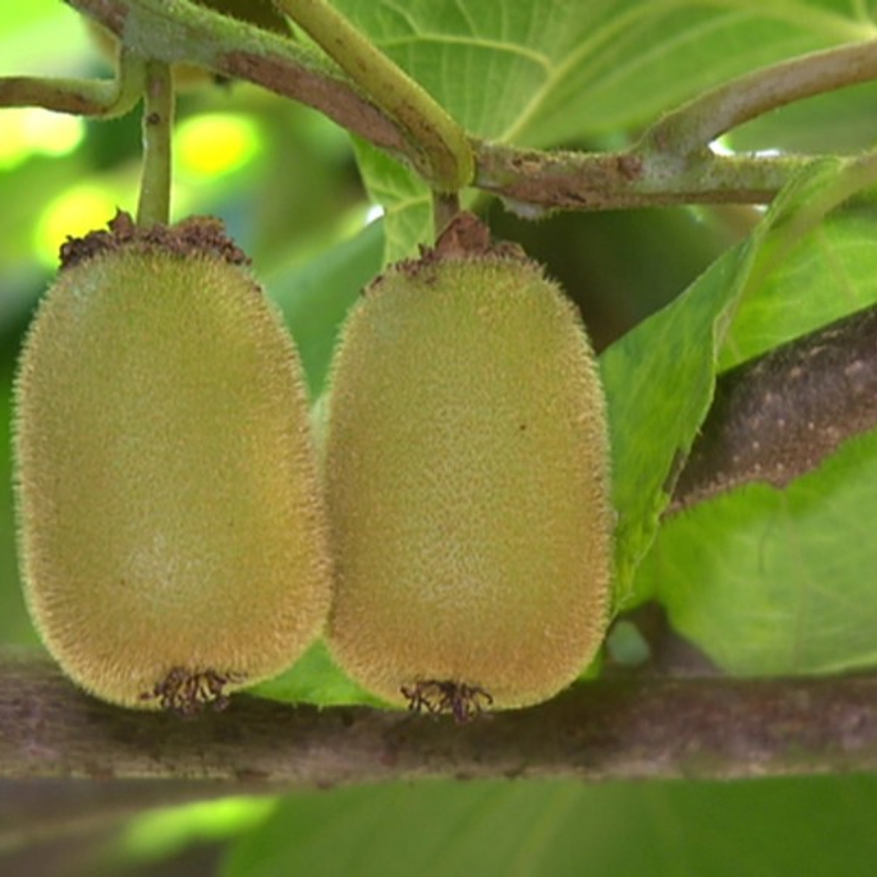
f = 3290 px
camera-to-kiwi fruit seen at (465, 486) distance:
44.2 cm
closest to lens, pixel (536, 550) or pixel (873, 268):
Pixel (536, 550)
pixel (411, 660) depth (from camera):
44.6 cm
camera-to-pixel (57, 523) distance:
44.1 cm
range pixel (57, 523) to the kiwi fruit seen at (465, 486):
5.5 cm
d(pixel (411, 660), pixel (873, 268)):
11.7 cm
